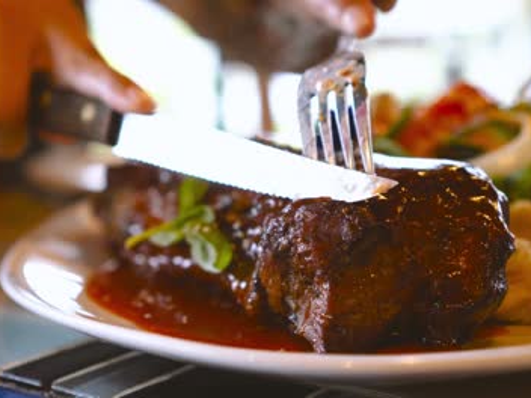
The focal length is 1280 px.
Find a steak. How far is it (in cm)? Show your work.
Position in the image: (338, 252)
Edge pixels: (106, 231), (504, 267)
Size in the image = √((504 − 106)² + (267 − 231)²) = 400 px
Physical size ≈ 14.4 cm
Distance = focal length × physical size ÷ size in the image = 1280 × 14.4 ÷ 400 = 46.1 cm
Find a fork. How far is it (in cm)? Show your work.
Position in the image: (337, 110)
Edge pixels: (340, 39), (340, 165)
Size in the image = 165 − 39 = 126 px
Physical size ≈ 4.8 cm
Distance = focal length × physical size ÷ size in the image = 1280 × 4.8 ÷ 126 = 48.8 cm
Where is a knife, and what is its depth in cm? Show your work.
Position in the image: (195, 150)
Edge pixels: (29, 107), (388, 189)
Size in the image = √((388 − 29)² + (189 − 107)²) = 368 px
Physical size ≈ 14.8 cm
Distance = focal length × physical size ÷ size in the image = 1280 × 14.8 ÷ 368 = 51.5 cm
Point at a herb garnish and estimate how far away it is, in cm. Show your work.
Position in the image: (192, 229)
Edge pixels: (177, 216), (228, 263)
Size in the image = √((228 − 177)² + (263 − 216)²) = 69 px
Physical size ≈ 3.0 cm
Distance = focal length × physical size ÷ size in the image = 1280 × 3.0 ÷ 69 = 55.7 cm
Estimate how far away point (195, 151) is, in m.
0.515
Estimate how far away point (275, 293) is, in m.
0.483
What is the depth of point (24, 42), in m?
0.608
